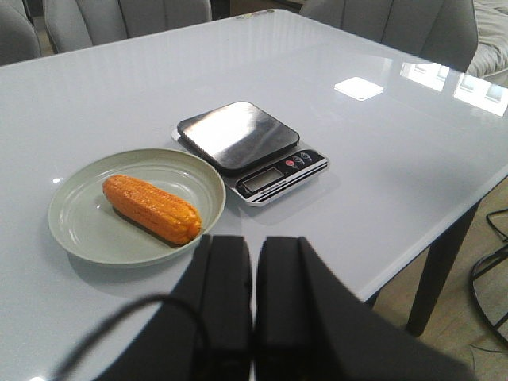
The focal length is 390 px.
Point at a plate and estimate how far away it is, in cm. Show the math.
Pixel: (87, 226)
Edges: (49, 220), (225, 196)
Apparent size = sqrt((225 - 49)**2 + (220 - 196)**2) = 178 px
Real size ~ 19.2 cm
Distance from the camera = focal length * real size / apparent size = 390 * 19.2 / 178 = 42.1 cm
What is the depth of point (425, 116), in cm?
69.1
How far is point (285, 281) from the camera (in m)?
0.093
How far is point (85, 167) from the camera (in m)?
0.492
